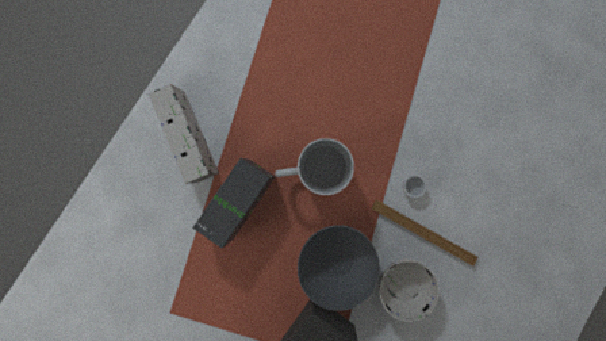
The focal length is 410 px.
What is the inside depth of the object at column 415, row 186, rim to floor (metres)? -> 0.019
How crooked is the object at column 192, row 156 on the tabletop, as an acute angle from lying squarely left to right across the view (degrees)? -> 66
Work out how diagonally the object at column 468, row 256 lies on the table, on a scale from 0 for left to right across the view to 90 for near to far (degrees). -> 29
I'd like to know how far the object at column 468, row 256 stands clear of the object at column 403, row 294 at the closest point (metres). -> 0.038
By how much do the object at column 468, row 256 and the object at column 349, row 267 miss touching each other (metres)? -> 0.047
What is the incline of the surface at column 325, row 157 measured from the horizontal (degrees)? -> 0
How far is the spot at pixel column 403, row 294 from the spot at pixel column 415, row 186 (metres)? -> 0.168
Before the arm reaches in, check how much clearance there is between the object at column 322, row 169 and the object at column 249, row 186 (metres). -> 0.006
